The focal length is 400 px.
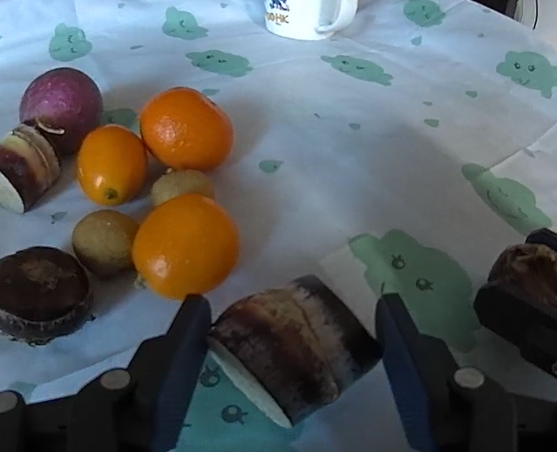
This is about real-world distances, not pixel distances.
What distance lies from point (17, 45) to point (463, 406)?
443 mm

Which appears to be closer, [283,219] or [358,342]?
[358,342]

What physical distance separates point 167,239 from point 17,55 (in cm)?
33.3

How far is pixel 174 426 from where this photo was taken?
8.1cm

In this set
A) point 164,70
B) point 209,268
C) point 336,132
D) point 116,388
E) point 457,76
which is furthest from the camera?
point 457,76

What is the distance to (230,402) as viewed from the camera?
0.119m

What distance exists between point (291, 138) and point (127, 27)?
0.258 meters

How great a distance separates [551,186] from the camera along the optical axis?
0.218 metres

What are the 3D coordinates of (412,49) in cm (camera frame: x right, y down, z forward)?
(13.4, -17.6, 35.0)

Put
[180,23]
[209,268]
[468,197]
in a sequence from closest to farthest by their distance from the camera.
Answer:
[209,268] < [468,197] < [180,23]

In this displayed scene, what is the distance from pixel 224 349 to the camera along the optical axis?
101 mm

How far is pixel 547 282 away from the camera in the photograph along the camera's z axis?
0.113m

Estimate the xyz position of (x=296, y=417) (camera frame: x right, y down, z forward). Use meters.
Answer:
(0.004, 0.051, 0.096)

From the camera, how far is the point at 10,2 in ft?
0.979

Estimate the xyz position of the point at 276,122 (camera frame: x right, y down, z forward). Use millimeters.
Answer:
(-2, -64, 238)

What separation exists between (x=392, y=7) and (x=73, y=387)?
1.518ft

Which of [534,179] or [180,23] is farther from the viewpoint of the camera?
[180,23]

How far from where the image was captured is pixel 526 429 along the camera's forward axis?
62mm

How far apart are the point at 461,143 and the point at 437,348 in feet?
0.638

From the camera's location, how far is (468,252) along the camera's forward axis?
0.172 metres

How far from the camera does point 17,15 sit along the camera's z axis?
0.302m

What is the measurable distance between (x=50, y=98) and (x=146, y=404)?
17.1cm
